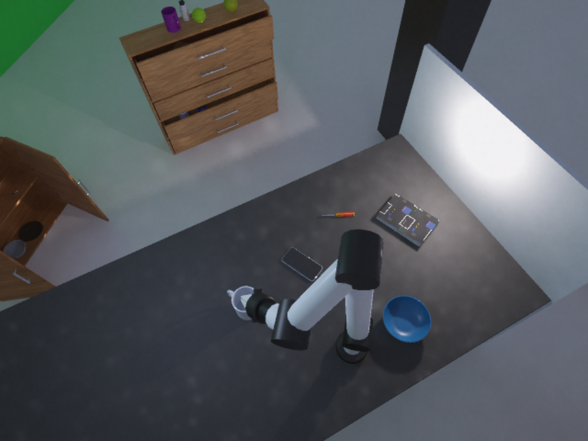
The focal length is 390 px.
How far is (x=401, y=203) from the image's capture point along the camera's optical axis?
1.589 meters

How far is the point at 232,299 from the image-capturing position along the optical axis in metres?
1.336

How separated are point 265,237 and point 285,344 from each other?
738mm

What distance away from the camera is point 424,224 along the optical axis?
153.6cm

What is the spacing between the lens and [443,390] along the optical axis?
1.921m

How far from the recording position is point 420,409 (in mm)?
1883

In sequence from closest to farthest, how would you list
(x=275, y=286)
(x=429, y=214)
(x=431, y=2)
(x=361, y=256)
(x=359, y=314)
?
(x=361, y=256) < (x=359, y=314) < (x=275, y=286) < (x=429, y=214) < (x=431, y=2)

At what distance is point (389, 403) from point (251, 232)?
1106 millimetres

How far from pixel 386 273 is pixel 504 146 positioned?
23.29 inches

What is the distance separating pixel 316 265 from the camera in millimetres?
1479

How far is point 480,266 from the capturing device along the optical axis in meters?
1.466

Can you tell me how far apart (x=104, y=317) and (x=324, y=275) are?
3.329 ft

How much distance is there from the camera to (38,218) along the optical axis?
8.174 ft

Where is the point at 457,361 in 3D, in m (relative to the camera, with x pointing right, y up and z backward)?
(0.837, -0.720, -1.988)

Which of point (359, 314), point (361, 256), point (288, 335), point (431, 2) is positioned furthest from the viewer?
point (431, 2)

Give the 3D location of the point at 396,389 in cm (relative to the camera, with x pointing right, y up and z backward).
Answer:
(33.1, -54.6, -126.1)

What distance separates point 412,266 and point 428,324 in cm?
23.3

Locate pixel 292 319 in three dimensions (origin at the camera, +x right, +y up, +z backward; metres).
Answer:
(-0.003, -0.209, -0.825)

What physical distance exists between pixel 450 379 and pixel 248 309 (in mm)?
1436

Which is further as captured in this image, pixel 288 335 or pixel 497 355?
pixel 497 355

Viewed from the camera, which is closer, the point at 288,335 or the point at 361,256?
the point at 361,256

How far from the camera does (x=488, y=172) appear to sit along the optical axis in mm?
1408

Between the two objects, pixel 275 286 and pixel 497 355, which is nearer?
pixel 275 286
